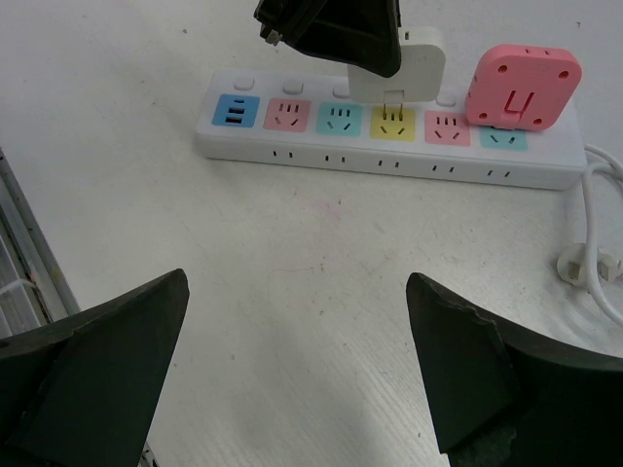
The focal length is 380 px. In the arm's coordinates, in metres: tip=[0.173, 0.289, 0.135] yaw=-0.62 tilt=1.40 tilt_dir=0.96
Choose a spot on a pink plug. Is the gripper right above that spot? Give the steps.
Pink plug: at (522, 88)
Where the gripper would land: (309, 351)
Error right in the picture ≈ 0.149 m
Error up in the picture ≈ 0.162 m
Picture right, in the arm's axes = (cos(yaw), sin(yaw)) = (cos(-0.62), sin(-0.62)) = (0.814, -0.581)
Picture up, in the arm's axes = (-sin(yaw), cos(yaw)) = (0.581, 0.814)
Move = error right · picture right + error up · picture up = 0.149 · (0.814, -0.581) + 0.162 · (0.581, 0.814) = (0.215, 0.045) m
Goal = tip + move = (0.173, 0.289) + (0.215, 0.045) = (0.388, 0.334) m
Distance to move = √(0.215² + 0.045²) = 0.220 m
Lined up (within 0.02 m)? 0.220 ≥ 0.02, so no
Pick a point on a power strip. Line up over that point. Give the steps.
Power strip: at (267, 117)
Where the gripper would land: (309, 351)
Error right in the picture ≈ -0.034 m
Error up in the picture ≈ 0.176 m
Picture right, in the arm's axes = (cos(yaw), sin(yaw)) = (cos(-0.62), sin(-0.62)) = (0.814, -0.581)
Picture up, in the arm's axes = (-sin(yaw), cos(yaw)) = (0.581, 0.814)
Move = error right · picture right + error up · picture up = -0.034 · (0.814, -0.581) + 0.176 · (0.581, 0.814) = (0.075, 0.163) m
Goal = tip + move = (0.173, 0.289) + (0.075, 0.163) = (0.248, 0.452) m
Distance to move = √(0.075² + 0.163²) = 0.179 m
Lined up before moving (within 0.02 m)? 0.179 ≥ 0.02, so no
